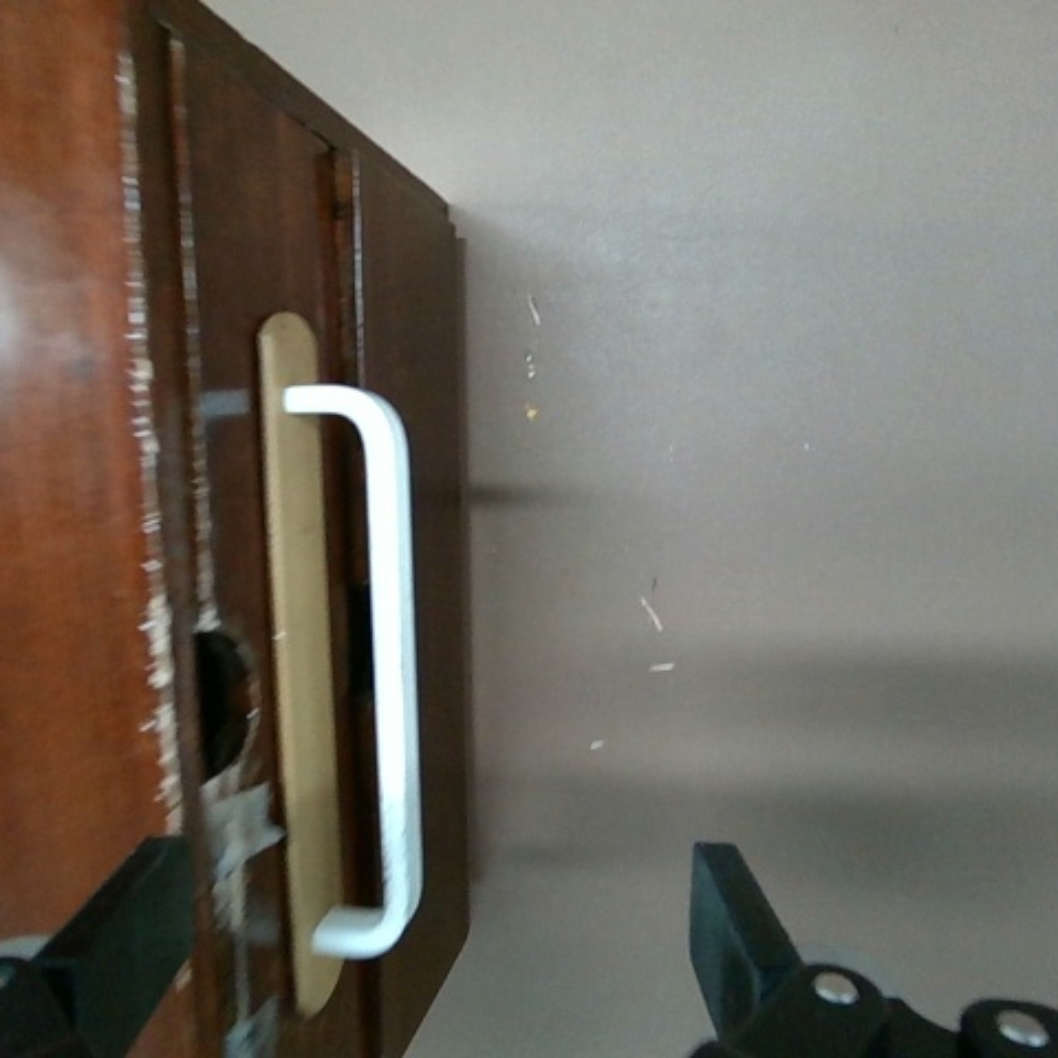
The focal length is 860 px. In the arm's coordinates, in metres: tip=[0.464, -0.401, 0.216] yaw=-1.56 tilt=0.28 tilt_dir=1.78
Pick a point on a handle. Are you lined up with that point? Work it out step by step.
Handle: pixel (349, 931)
Going straight down, the gripper lands at: (611, 608)
Error right in the picture ≈ -0.050 m
Error up in the picture ≈ -0.059 m
Picture right, in the arm's axes = (cos(yaw), sin(yaw)) = (cos(-1.56), sin(-1.56)) = (0.011, -1.000)
Picture up, in the arm's axes = (-sin(yaw), cos(yaw)) = (1.000, 0.011)
Move = error right * picture right + error up * picture up = -0.050 * (0.011, -1.000) + (-0.059) * (1.000, 0.011) = (-0.060, 0.049) m
New position = tip + move = (0.464, -0.401) + (-0.060, 0.049) = (0.404, -0.352) m
Distance to move = sqrt((-0.060)^2 + 0.049^2) = 0.077 m
Lined up (within 0.02 m)? 0.077 >= 0.02, so no
